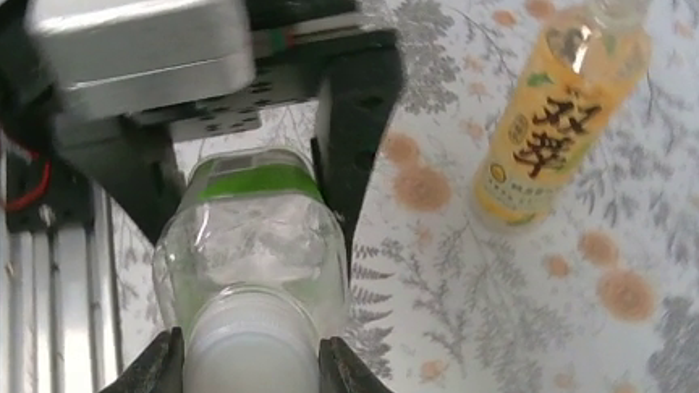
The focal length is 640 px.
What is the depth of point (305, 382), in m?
0.145
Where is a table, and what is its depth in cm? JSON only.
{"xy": [664, 366], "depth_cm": 45.1}
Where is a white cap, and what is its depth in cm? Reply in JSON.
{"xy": [251, 390], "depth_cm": 14.5}
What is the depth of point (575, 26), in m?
0.353
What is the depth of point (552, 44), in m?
0.362
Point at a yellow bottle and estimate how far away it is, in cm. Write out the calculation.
Position in the image: (546, 107)
Edges: (521, 74), (609, 118)
Span in the image = √((609 - 521)² + (118 - 74)²) = 98 px
Actual span ≈ 5.8 cm
Depth = focal length · actual span / span in the image = 640 · 5.8 / 98 = 37.9 cm
